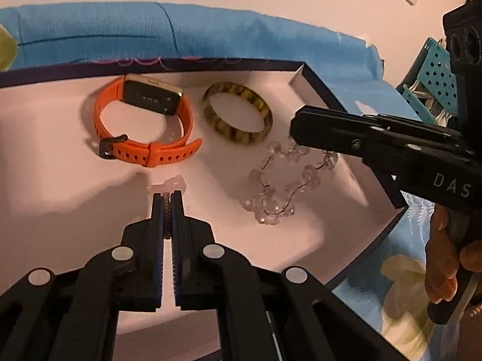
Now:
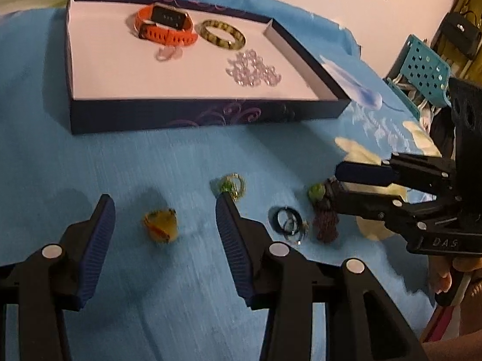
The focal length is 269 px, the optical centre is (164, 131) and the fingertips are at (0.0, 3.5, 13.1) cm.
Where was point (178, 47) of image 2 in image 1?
[168, 168]
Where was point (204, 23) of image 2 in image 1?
[208, 92]
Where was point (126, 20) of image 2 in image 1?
[81, 109]
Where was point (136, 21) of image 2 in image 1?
[95, 122]
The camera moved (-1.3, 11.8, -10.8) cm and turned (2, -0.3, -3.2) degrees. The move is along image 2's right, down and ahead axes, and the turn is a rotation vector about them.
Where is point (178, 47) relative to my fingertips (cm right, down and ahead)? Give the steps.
Match in image 1: (168, 168)
Lens distortion: small
Corrected for the turn = (168, 168) rotated by (-2, 0.3, 3.2) degrees = (167, 178)
Disparity in y = 178 - 47 = 131 px
Pixels from centre = 178 - 131 = 47 px
Depth = (focal length × move down - pixels from centre × move ahead) / disparity = (269 × 11.8 - 47 × (-10.8)) / 131 = (3174.2 - (-507.6)) / 131 = 3681.8 / 131 = 28.1 cm
Right of the camera ≈ 1.5 cm
Down from the camera ≈ -9.1 cm
From the fingertips = (right, down, depth) - fingertips = (1.5, -9.1, 28.1) - (0.0, 3.5, 13.1) = (1.5, -12.6, 15.0) cm
Is that point where the fingertips would close? no
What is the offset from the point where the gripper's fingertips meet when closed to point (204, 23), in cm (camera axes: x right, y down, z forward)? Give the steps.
Match in image 1: (208, 92)
Lens distortion: too large to triangulate
Depth by eye ≈ 32.5 cm
Right of the camera ≈ 5.2 cm
Down from the camera ≈ -14.1 cm
From the fingertips = (right, down, depth) - fingertips = (5.2, -14.1, 32.5) - (0.0, 3.5, 13.1) = (5.2, -17.6, 19.4) cm
Is that point where the fingertips would close? no
